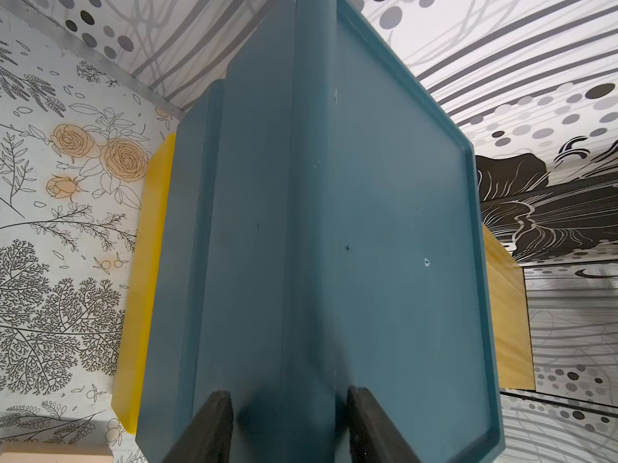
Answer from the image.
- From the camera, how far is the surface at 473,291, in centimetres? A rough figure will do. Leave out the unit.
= 21
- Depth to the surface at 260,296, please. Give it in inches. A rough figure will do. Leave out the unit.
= 4
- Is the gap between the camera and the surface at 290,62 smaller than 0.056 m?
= no
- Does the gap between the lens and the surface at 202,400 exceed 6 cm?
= yes
